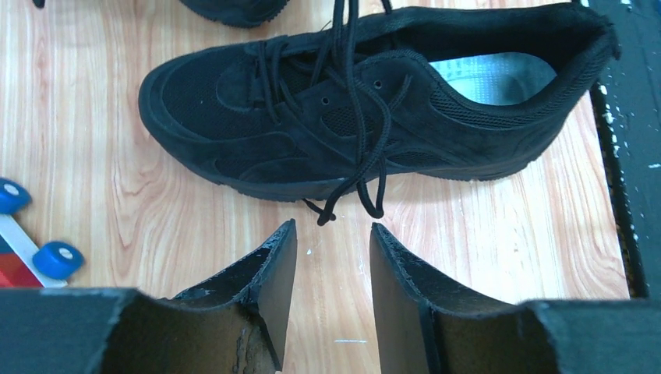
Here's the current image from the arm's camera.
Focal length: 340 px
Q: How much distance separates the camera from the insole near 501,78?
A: About 21.8 centimetres.
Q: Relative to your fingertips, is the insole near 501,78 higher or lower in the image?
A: The insole near 501,78 is higher in the image.
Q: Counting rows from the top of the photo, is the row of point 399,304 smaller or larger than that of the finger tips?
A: The row number is larger for point 399,304.
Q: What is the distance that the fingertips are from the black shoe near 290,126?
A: Around 7.3 centimetres to the black shoe near 290,126.
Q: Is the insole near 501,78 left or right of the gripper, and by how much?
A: Maybe 10.8 centimetres to the right.
